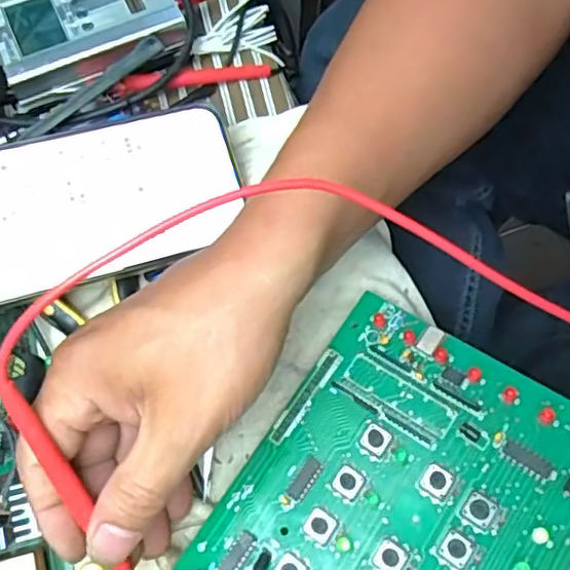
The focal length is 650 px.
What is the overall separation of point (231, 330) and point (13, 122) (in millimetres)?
207

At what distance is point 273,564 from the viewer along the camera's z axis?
279 mm

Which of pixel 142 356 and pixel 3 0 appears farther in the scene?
pixel 3 0

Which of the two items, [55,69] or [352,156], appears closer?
[352,156]

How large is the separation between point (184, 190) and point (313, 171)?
0.283ft

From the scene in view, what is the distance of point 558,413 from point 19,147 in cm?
27.4

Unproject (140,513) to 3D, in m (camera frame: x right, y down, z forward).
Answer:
(-0.055, 0.086, 0.248)

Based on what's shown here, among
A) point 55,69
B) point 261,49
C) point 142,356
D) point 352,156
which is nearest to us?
point 142,356

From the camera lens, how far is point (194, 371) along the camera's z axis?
23.9 centimetres

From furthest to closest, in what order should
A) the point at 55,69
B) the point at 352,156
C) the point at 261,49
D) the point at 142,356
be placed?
1. the point at 261,49
2. the point at 55,69
3. the point at 352,156
4. the point at 142,356

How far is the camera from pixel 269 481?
0.968 feet

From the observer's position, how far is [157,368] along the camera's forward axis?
0.781ft

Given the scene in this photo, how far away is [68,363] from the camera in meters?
0.240

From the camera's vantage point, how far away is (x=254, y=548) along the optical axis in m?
0.283

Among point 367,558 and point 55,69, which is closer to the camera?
point 367,558

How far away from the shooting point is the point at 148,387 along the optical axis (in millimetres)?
239

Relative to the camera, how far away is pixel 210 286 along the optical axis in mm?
247

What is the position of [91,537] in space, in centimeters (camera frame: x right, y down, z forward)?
(-7.4, 9.6, 24.9)

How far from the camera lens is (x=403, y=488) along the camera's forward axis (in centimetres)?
28.3

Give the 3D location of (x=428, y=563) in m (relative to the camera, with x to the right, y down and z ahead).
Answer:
(0.057, 0.110, 0.269)

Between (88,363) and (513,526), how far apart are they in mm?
179

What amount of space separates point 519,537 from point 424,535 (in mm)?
36

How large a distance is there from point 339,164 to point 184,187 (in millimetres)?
93
